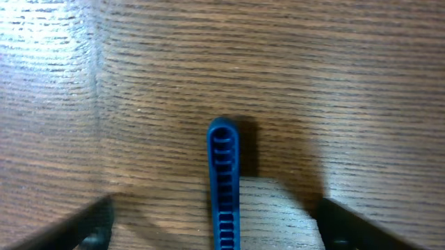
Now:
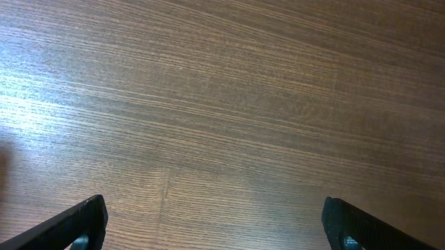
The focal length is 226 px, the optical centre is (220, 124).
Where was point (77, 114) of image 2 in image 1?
out of view
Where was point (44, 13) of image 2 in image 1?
out of view
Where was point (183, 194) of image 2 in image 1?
[149, 57]
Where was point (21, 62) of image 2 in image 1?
out of view
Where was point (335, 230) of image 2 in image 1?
on the gripper
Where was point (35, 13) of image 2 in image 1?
out of view
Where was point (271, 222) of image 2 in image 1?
[403, 131]
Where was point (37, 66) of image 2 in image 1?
out of view
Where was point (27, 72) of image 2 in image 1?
out of view
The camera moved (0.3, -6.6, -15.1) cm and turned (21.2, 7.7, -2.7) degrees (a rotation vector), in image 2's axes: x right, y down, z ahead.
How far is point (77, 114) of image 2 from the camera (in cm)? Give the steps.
In image 1: out of view, so can't triangulate
Depth by eye ~ 21.7 cm
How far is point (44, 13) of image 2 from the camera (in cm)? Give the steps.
In image 1: out of view, so can't triangulate
Depth by eye ~ 21.7 cm
